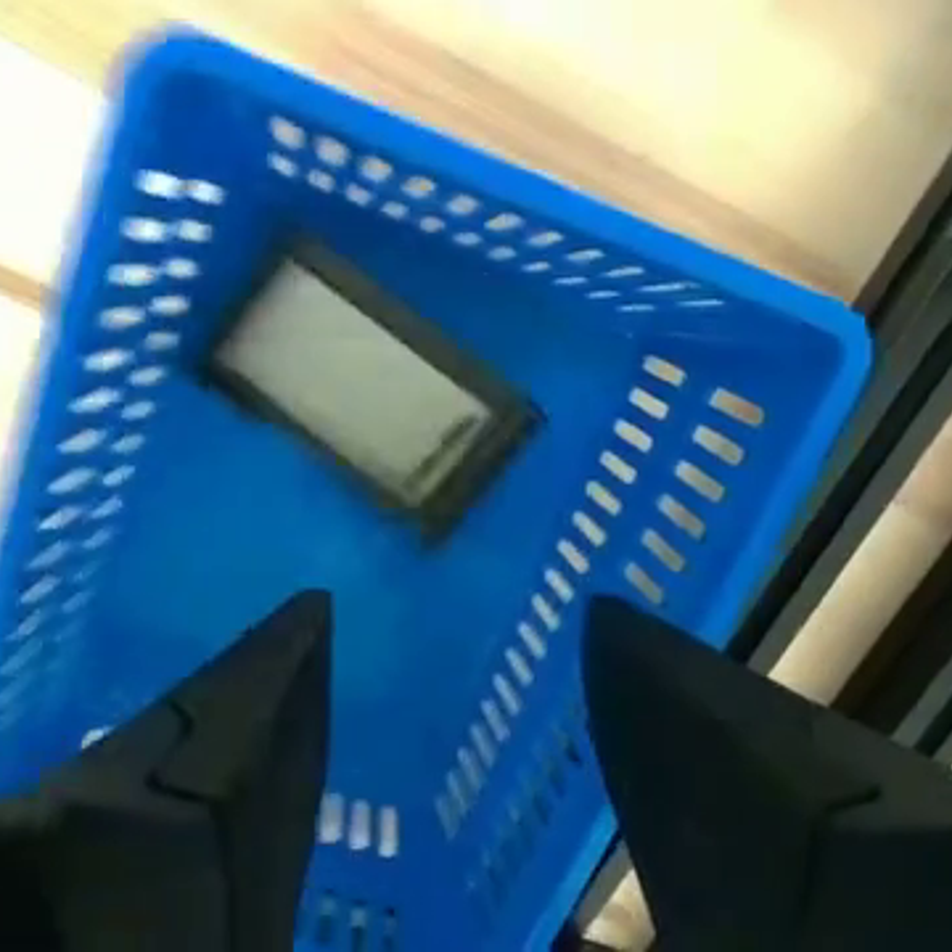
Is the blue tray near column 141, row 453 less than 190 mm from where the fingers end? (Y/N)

Y.

